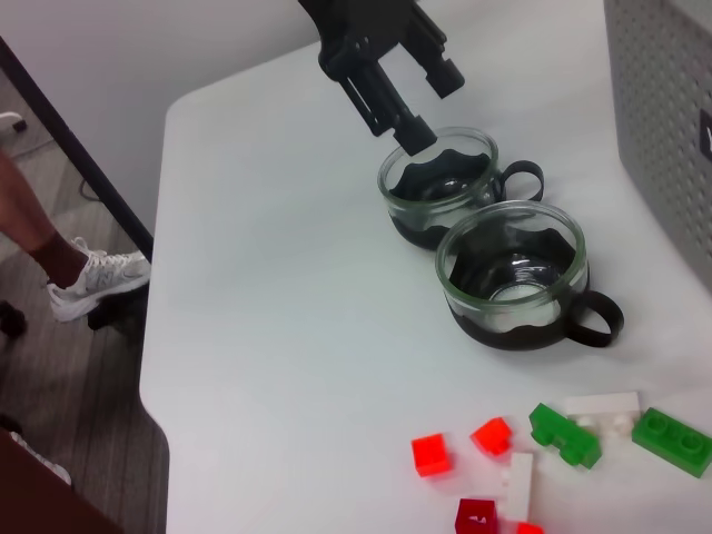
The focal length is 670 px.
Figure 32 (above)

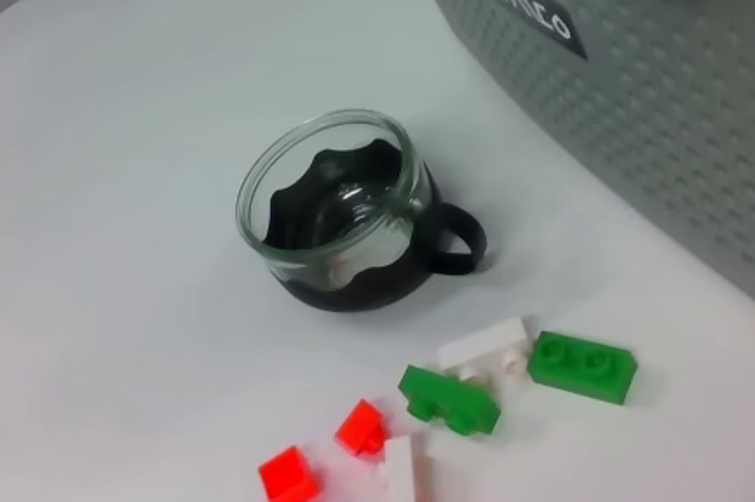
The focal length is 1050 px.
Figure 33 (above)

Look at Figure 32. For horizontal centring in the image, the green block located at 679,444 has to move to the left.
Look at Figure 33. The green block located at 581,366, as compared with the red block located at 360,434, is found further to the right in the image.
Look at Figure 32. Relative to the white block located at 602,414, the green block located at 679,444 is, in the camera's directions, 2.6 cm to the right, 0.9 cm down and 1.8 cm back.
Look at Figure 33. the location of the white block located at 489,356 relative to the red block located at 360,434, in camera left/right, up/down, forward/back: 4.4 cm to the right, 2.7 cm up and 0.2 cm back
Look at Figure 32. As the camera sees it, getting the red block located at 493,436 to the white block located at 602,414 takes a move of 4.7 cm to the right, 1.3 cm up and 1.0 cm back.
